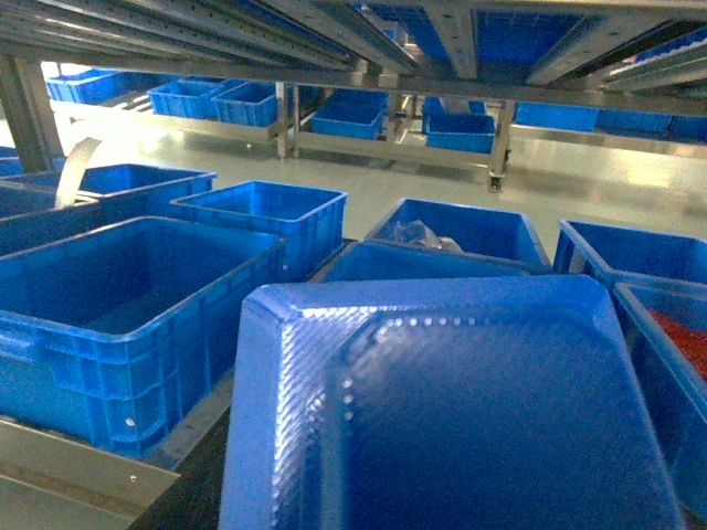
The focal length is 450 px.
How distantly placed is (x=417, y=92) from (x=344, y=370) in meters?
1.097

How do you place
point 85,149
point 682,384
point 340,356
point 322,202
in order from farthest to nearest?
point 322,202 → point 85,149 → point 682,384 → point 340,356

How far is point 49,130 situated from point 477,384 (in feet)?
5.433

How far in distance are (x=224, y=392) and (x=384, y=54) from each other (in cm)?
62.3

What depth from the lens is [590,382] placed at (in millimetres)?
101

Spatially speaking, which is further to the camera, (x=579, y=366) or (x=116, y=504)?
(x=116, y=504)

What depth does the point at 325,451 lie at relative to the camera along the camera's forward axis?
0.298 ft

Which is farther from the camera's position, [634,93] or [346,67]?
[346,67]

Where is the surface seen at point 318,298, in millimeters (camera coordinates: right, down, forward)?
(-12, 6, 117)

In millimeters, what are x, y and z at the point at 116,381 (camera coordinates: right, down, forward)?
(-264, 114, 471)

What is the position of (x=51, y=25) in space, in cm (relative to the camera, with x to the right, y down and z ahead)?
(-56.8, -45.5, 80.2)

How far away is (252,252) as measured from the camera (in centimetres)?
84.7

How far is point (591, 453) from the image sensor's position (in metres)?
0.093

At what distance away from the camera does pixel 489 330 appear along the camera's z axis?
0.353 ft

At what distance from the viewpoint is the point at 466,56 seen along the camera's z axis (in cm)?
69.8

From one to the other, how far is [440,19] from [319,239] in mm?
730

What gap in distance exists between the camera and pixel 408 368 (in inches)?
4.02

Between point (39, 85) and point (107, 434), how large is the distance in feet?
4.154

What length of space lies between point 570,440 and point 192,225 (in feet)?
2.849

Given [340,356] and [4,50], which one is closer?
[340,356]

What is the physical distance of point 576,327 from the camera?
10.6cm

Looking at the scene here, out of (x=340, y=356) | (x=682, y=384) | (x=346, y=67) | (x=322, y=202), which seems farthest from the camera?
(x=322, y=202)

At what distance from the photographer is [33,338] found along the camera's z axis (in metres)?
0.469
